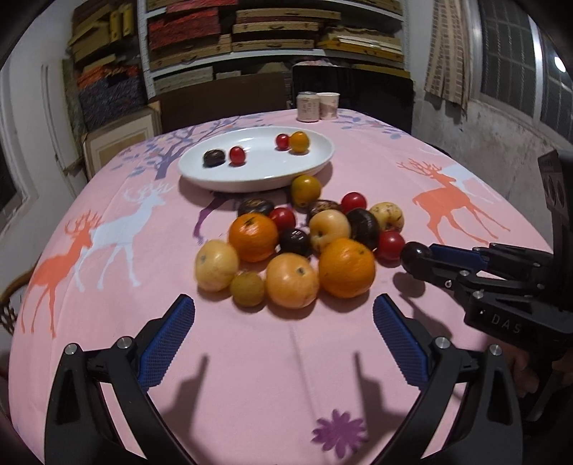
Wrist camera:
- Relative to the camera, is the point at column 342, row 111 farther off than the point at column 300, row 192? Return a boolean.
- True
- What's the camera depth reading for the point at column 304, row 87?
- About 45.5 inches.
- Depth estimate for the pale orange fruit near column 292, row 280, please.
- About 6.1 inches.
